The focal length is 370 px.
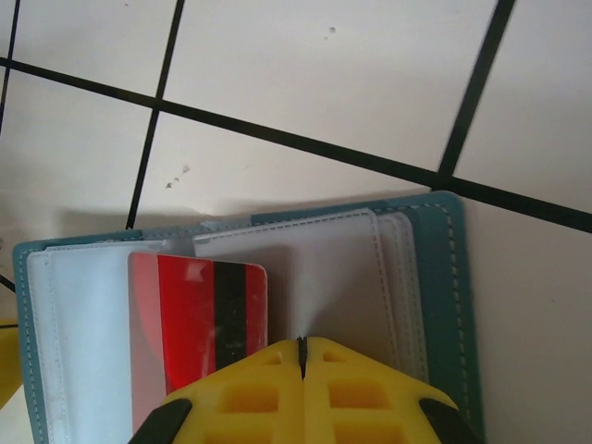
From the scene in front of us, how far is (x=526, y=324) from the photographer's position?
82mm

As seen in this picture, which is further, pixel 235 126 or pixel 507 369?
pixel 235 126

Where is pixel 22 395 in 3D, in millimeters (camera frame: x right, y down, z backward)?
(-129, 80, -171)

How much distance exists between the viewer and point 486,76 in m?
0.084

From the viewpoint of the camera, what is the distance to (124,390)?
11.9 cm

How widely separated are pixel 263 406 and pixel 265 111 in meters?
0.080

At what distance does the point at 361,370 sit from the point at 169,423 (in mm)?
36

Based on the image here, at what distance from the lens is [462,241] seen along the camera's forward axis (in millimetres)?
86

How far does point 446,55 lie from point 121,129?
11.4 cm

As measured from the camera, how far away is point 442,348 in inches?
3.44

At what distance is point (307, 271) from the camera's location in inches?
3.81

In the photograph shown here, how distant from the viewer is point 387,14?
0.094m

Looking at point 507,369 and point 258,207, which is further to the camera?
point 258,207

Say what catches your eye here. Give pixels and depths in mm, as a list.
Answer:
- open card holder [435,277]: 87 mm
- red card [199,314]: 102 mm

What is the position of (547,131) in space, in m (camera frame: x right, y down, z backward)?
(0.055, -0.021, -0.079)

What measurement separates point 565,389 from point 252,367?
0.068 meters

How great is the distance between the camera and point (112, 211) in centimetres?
14.1

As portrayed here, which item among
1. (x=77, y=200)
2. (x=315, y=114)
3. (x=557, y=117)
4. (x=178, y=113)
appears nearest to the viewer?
(x=557, y=117)
